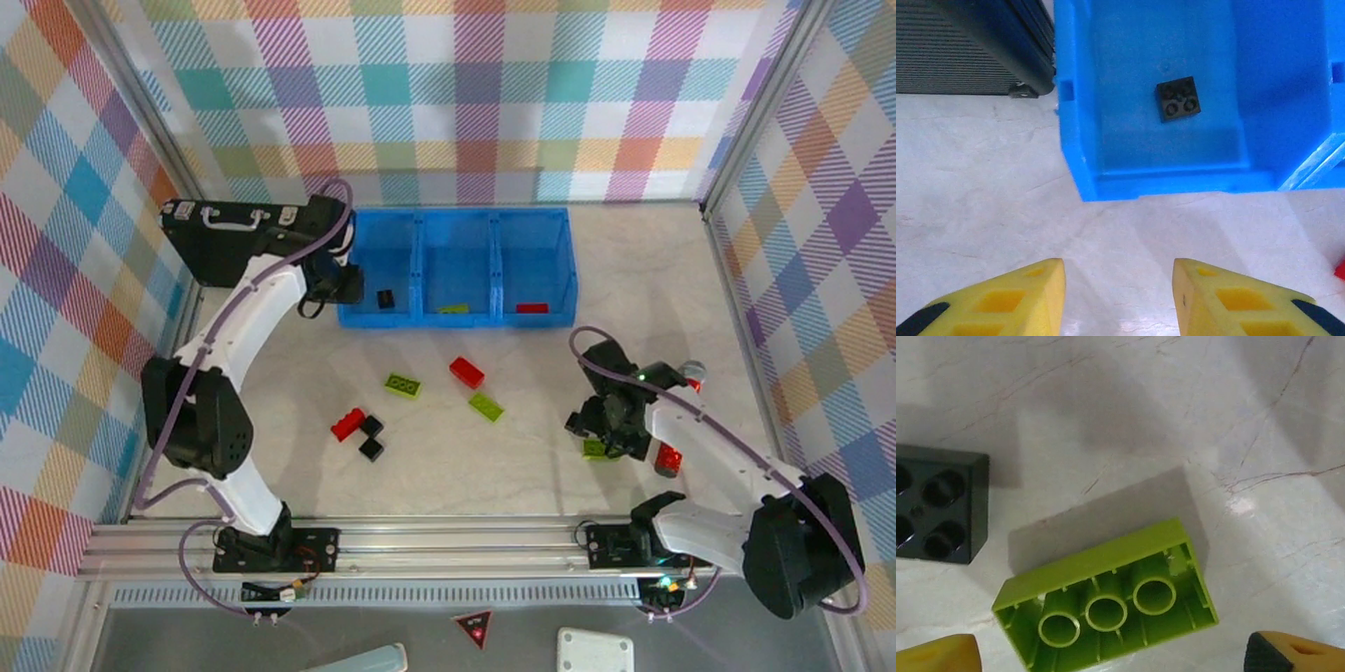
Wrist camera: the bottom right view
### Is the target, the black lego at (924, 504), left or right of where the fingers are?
left

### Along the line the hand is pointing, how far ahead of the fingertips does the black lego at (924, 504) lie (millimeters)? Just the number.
31

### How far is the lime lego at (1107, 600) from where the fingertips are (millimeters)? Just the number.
38

